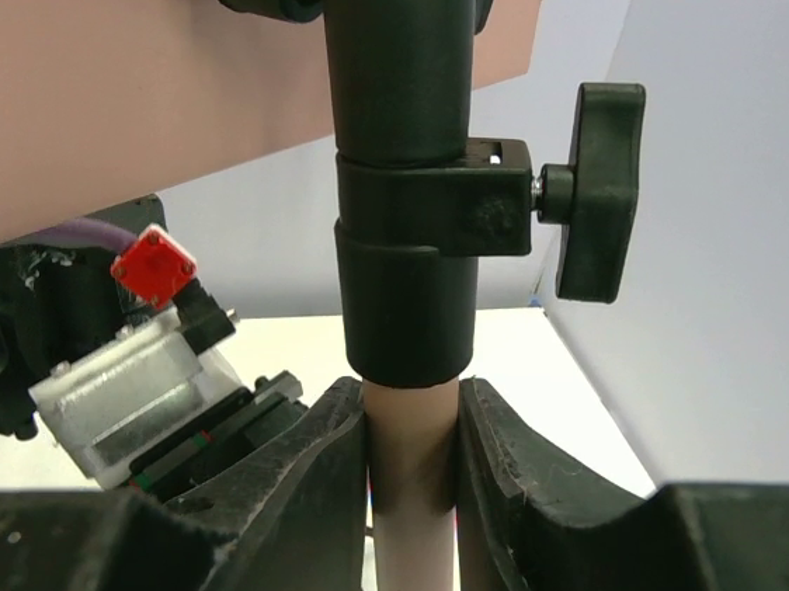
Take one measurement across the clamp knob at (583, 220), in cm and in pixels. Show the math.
True size ≈ 3.4 cm
Edges: (578, 299), (594, 83)
Apparent size = √((594 - 578)² + (299 - 83)²) = 217 px
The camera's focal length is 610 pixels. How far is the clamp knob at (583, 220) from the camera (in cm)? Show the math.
Distance = focal length · true size / apparent size = 610 · 3.4 / 217 = 9.6 cm
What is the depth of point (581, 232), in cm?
9.6
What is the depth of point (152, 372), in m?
0.176
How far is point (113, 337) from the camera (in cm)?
25.4
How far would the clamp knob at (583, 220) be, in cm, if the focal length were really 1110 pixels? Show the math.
Distance = focal length · true size / apparent size = 1110 · 3.4 / 217 = 17.4 cm
